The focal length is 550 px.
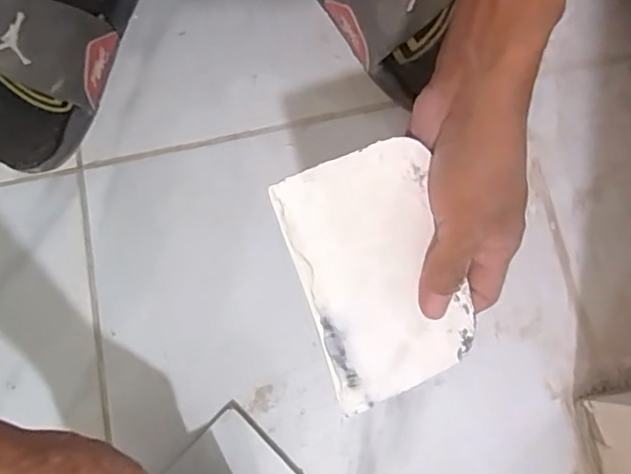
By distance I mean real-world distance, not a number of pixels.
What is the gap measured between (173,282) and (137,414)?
109 mm

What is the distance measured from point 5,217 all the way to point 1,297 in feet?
0.229

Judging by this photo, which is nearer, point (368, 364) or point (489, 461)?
point (368, 364)

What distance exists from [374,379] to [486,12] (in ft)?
0.668

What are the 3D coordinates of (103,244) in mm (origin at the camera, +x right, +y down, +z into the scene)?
(-183, 7, 478)

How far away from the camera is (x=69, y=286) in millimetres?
471

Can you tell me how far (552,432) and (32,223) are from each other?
1.517 ft

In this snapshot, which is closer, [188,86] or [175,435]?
[175,435]

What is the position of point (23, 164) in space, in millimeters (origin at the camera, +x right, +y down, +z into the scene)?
(-249, -62, 472)

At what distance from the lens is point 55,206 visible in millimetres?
487

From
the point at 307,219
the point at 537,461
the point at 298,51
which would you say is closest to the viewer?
the point at 307,219

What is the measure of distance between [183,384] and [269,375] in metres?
0.070

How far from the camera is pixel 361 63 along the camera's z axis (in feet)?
1.643

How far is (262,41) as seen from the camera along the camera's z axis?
51.1cm

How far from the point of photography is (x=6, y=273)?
483 millimetres

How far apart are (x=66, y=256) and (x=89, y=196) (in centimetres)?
5.6

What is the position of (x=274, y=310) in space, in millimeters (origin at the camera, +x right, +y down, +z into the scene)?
(-34, 61, 465)

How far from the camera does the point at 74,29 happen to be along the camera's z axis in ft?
1.490

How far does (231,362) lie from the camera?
1.490 feet

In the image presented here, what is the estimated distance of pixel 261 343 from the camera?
0.459 metres

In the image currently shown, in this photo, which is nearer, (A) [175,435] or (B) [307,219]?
(B) [307,219]

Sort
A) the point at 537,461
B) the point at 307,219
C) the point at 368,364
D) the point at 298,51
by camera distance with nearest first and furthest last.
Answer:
1. the point at 307,219
2. the point at 368,364
3. the point at 537,461
4. the point at 298,51

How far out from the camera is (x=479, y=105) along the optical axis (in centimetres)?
26.9
